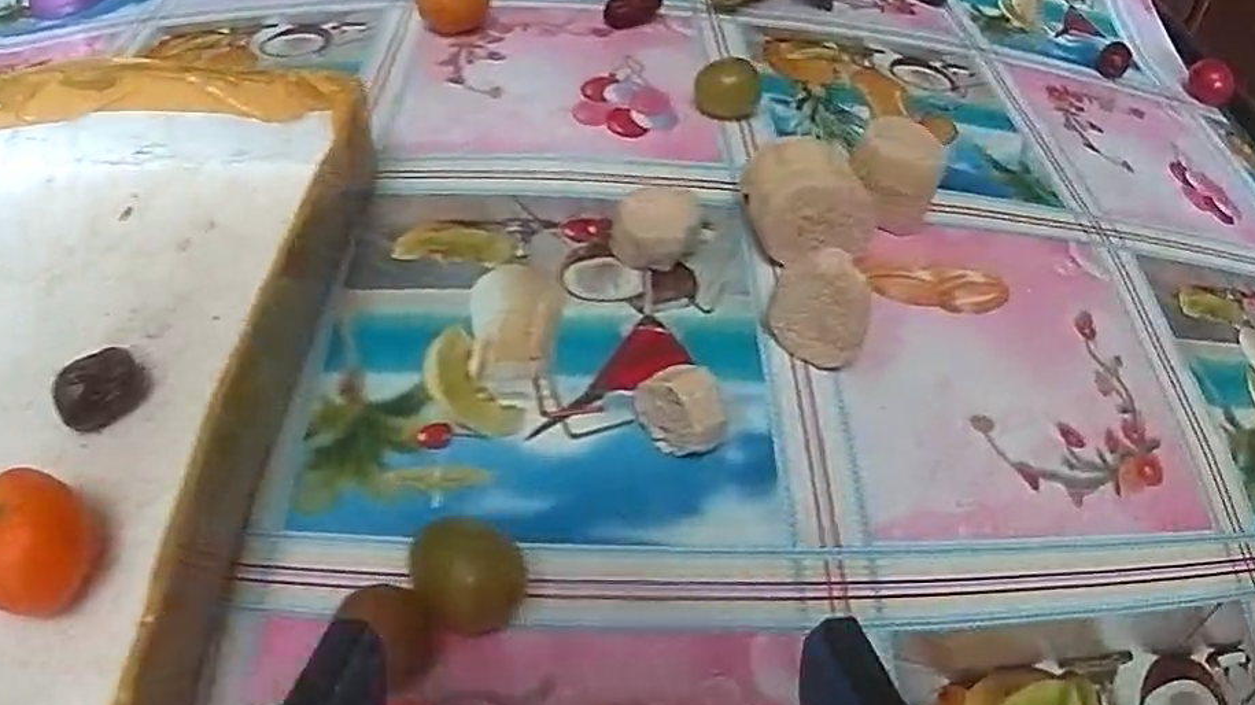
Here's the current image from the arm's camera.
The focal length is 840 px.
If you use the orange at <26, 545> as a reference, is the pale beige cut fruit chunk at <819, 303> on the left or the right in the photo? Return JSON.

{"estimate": "right"}

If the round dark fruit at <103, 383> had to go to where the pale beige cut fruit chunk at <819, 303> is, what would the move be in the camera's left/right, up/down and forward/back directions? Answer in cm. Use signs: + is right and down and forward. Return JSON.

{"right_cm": 19.0, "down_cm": -2.1, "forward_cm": 2.2}

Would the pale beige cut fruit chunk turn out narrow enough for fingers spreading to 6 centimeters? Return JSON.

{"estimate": true}

